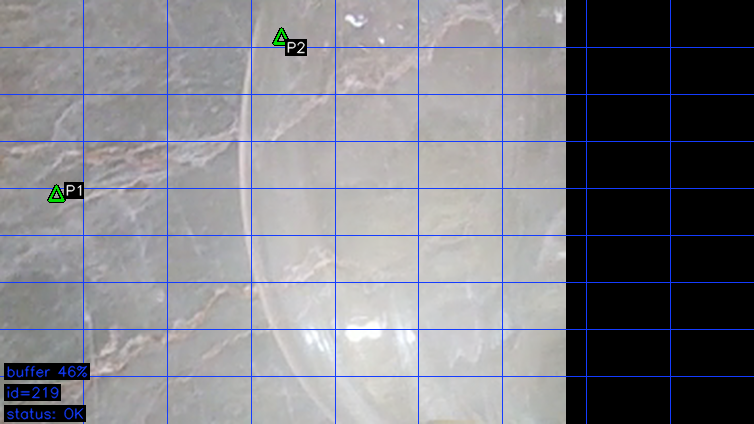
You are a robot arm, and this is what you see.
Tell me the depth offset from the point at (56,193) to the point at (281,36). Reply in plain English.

In this image, the point at (281,36) is behind the point at (56,193) by roughly 2.4 centimeters.

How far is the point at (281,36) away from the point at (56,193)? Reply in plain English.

The segment joining the point at (281,36) and the point at (56,193) has a length of 4.4 centimeters.

